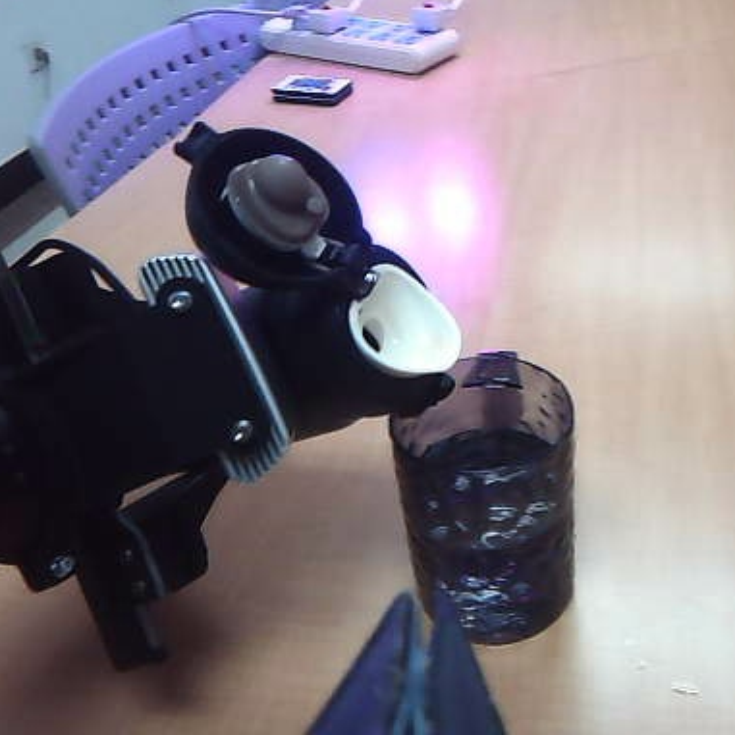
If the photo is cropped starting at the lower edge, would the cup be removed before the white power strip? Format: JSON
Answer:
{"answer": "yes"}
Going left to right through the image, is the cup the first of the white power strip and the cup you would count? Format: JSON
Answer:
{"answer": "no"}
Going straight to the white power strip from the cup, does the wrist move toward the image's right or left side? Format: JSON
Answer:
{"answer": "left"}
Scanning the photo from top to bottom, do you reach the white power strip after the cup? Format: JSON
Answer:
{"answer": "no"}
With one ping from a sonar on the camera, would it pick up the echo off the white power strip before the one off the cup? Format: JSON
Answer:
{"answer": "no"}
